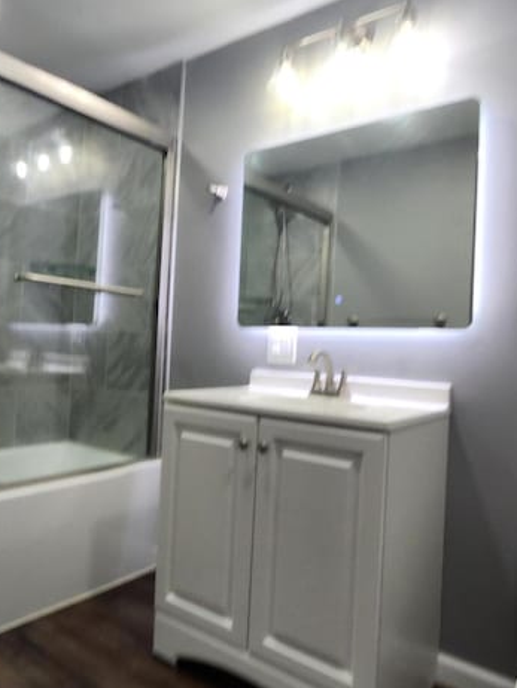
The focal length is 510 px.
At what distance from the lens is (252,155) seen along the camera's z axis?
6.84 feet

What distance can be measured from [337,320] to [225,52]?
1.27m

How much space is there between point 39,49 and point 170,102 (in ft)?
2.16

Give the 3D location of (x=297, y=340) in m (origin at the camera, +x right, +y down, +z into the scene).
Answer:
(0.15, -0.01, 1.90)

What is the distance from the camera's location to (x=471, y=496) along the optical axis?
1.49m

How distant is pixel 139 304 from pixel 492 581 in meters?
1.79

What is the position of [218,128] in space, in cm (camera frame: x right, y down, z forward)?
(-17, -92, 219)

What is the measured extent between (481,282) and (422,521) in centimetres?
71

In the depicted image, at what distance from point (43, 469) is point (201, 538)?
917 mm

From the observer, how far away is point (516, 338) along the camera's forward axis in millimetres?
1443

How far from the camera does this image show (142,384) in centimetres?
242

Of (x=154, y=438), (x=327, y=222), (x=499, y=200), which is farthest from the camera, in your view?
(x=154, y=438)

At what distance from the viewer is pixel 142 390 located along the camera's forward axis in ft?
7.92

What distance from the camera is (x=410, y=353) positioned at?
64.5 inches

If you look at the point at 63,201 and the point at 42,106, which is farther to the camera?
the point at 63,201

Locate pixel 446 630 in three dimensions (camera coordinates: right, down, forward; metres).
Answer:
(0.57, 0.86, 1.53)

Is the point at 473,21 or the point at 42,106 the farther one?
the point at 42,106

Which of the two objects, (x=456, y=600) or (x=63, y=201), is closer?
(x=456, y=600)

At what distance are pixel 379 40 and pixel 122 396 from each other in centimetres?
183

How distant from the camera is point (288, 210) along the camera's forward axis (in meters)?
2.01

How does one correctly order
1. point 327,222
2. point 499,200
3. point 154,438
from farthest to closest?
point 154,438
point 327,222
point 499,200

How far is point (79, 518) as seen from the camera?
1.89 m

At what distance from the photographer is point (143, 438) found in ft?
7.75
